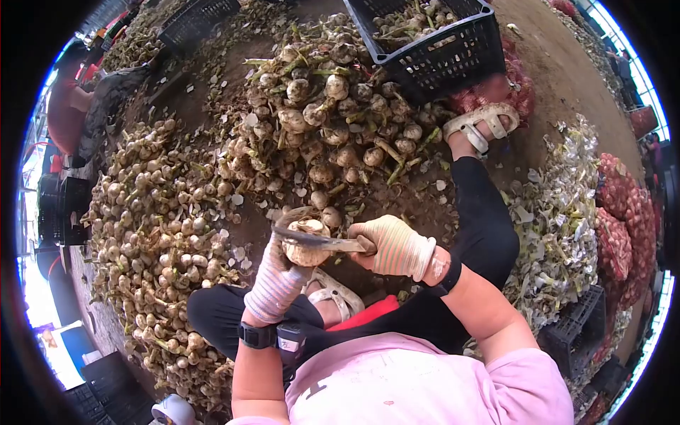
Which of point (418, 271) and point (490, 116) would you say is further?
point (490, 116)

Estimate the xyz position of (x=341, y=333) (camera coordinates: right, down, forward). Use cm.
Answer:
(-1.3, 23.7, 41.7)

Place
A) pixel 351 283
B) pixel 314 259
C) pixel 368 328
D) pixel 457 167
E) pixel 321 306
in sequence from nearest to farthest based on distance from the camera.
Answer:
pixel 314 259
pixel 368 328
pixel 457 167
pixel 321 306
pixel 351 283

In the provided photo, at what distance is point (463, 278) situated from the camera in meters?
0.269

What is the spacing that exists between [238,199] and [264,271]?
1.614 feet

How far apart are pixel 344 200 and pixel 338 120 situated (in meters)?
0.239

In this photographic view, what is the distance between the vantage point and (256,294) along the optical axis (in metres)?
0.243

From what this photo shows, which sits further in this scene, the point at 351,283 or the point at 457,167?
the point at 351,283

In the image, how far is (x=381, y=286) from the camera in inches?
24.94

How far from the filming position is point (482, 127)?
17.89 inches

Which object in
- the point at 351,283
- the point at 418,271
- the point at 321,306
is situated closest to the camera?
the point at 418,271

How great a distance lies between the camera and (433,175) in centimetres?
61.5

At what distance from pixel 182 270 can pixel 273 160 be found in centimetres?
48.5

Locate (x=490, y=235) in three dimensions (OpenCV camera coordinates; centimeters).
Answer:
(25.2, 2.5, 32.2)

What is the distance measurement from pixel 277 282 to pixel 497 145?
2.643 feet

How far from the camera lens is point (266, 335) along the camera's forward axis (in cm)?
24.5

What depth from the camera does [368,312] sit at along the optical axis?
0.479 meters

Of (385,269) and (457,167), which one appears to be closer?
(385,269)

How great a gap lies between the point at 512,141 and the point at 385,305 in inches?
29.18

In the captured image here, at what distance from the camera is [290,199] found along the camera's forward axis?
646 mm

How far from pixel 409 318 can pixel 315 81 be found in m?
0.563

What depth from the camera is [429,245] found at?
0.278 metres

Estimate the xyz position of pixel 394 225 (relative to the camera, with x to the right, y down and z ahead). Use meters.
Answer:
(0.063, 0.005, 0.285)
